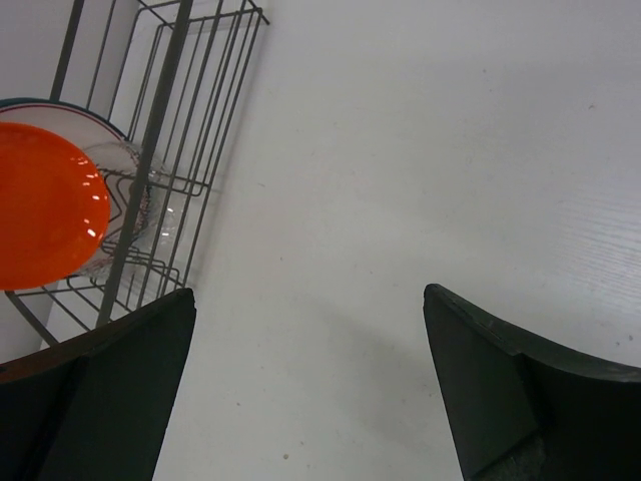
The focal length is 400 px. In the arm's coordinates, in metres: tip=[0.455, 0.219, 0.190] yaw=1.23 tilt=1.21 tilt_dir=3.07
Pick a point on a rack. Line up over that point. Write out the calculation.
Rack: at (176, 104)
Going straight down, the gripper lands at: (445, 315)
Offset right in the picture ≈ -0.316 m
Offset up in the picture ≈ 0.277 m
Picture right, in the arm's axes = (cos(yaw), sin(yaw)) = (cos(1.23), sin(1.23)) = (0.334, 0.942)
Picture up, in the arm's axes = (-sin(yaw), cos(yaw)) = (-0.942, 0.334)
Move = offset right * picture right + offset up * picture up = -0.316 * (0.334, 0.942) + 0.277 * (-0.942, 0.334) = (-0.366, -0.205) m
Goal = tip + move = (0.455, 0.219) + (-0.366, -0.205) = (0.089, 0.014) m
Length of the move = sqrt((-0.366)^2 + (-0.205)^2) = 0.420 m
Lined up already (within 0.02 m)? 0.420 >= 0.02, so no
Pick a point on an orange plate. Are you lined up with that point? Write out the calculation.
Orange plate: at (54, 197)
Going straight down, the gripper lands at: (445, 315)
Offset right in the picture ≈ -0.315 m
Offset up in the picture ≈ 0.115 m
Picture right, in the arm's axes = (cos(yaw), sin(yaw)) = (cos(1.23), sin(1.23)) = (0.334, 0.942)
Picture up, in the arm's axes = (-sin(yaw), cos(yaw)) = (-0.942, 0.334)
Move = offset right * picture right + offset up * picture up = -0.315 * (0.334, 0.942) + 0.115 * (-0.942, 0.334) = (-0.214, -0.258) m
Goal = tip + move = (0.455, 0.219) + (-0.214, -0.258) = (0.241, -0.039) m
Length of the move = sqrt((-0.214)^2 + (-0.258)^2) = 0.335 m
Lined up (within 0.02 m)? 0.335 >= 0.02, so no
